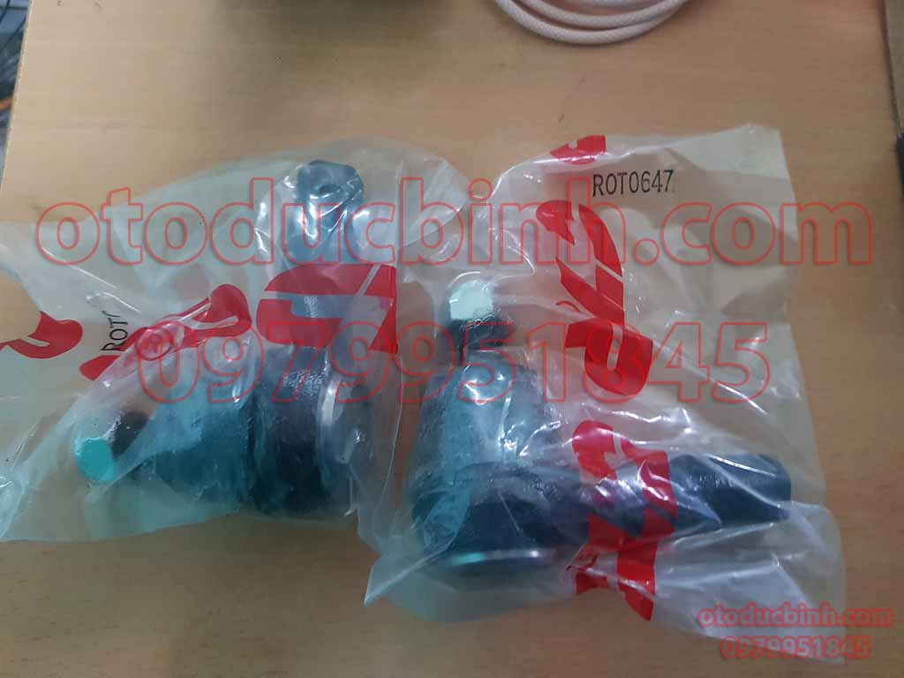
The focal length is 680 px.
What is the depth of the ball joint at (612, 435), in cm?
20.2
